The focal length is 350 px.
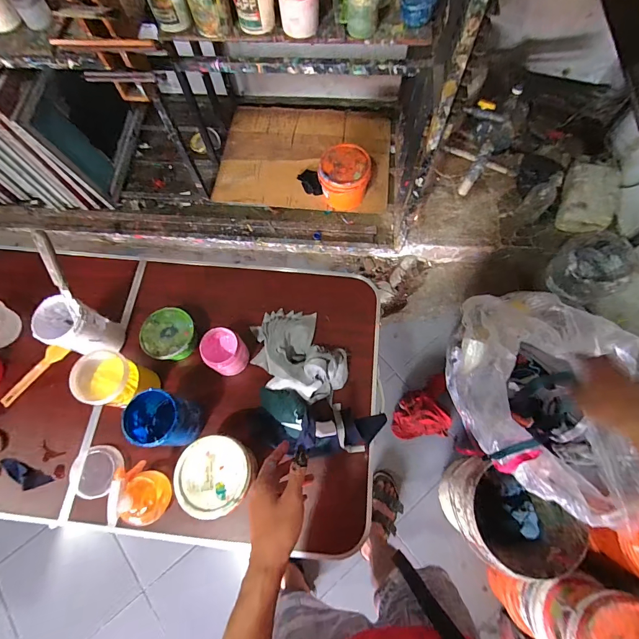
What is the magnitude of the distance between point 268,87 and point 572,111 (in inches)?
55.74

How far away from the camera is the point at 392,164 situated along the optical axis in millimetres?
1650

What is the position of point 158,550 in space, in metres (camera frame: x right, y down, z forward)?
(-0.581, 0.835, 1.257)

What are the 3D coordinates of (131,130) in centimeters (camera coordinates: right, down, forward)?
(-94.5, -94.8, 174.8)

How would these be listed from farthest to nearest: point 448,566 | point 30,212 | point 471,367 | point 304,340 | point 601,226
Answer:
point 30,212
point 601,226
point 448,566
point 471,367
point 304,340

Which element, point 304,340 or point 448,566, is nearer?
point 304,340

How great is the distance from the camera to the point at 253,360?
77.3 cm

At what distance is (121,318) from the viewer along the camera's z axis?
2.758 feet

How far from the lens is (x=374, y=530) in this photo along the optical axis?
1.189 meters

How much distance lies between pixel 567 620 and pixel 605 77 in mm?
1974

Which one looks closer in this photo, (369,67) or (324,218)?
(369,67)

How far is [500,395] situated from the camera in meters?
0.866

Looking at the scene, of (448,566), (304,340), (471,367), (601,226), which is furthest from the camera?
(601,226)

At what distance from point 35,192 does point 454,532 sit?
2253 millimetres

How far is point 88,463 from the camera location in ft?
2.337

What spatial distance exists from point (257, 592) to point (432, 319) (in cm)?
132.7

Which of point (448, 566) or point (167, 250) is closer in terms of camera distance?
point (448, 566)

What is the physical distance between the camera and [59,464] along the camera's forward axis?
0.716m

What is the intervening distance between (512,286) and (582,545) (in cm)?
94.3

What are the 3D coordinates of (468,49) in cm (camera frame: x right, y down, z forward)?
(31.5, -57.2, 73.7)

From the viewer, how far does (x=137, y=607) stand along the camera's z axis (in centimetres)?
120.8

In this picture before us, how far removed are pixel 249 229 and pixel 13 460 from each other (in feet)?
3.792

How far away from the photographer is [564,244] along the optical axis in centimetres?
139.0
